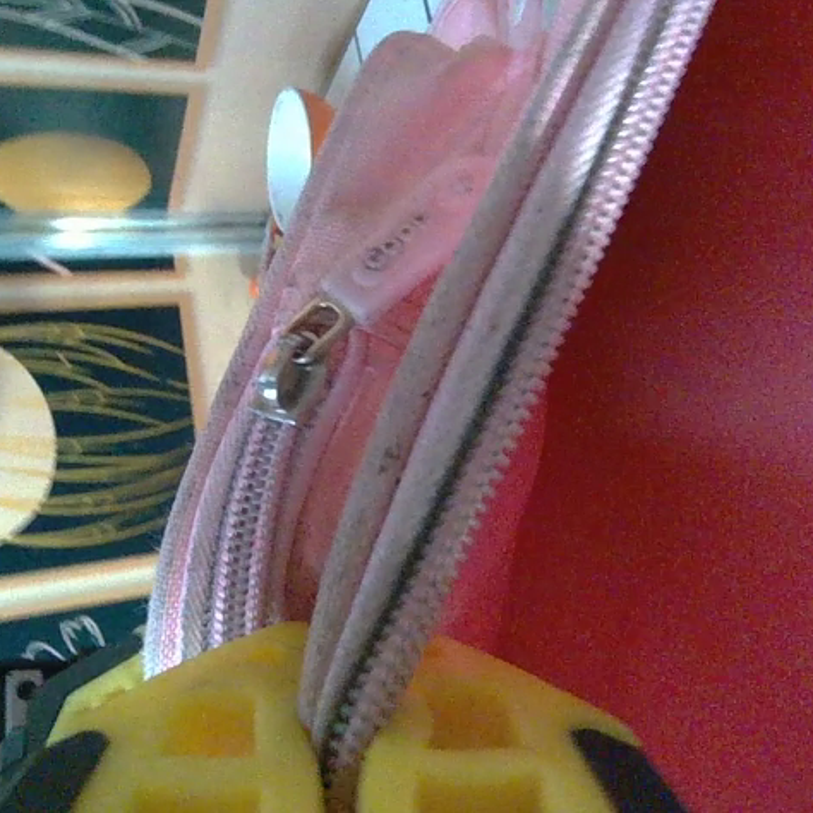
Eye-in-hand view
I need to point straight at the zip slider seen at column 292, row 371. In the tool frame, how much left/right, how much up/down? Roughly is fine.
The sideways and vertical offset from the gripper's axis to the zip slider seen at column 292, row 371 is 5 mm left and 36 mm up.
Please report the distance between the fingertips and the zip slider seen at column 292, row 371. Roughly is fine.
The distance from the fingertips to the zip slider seen at column 292, row 371 is 40 mm.
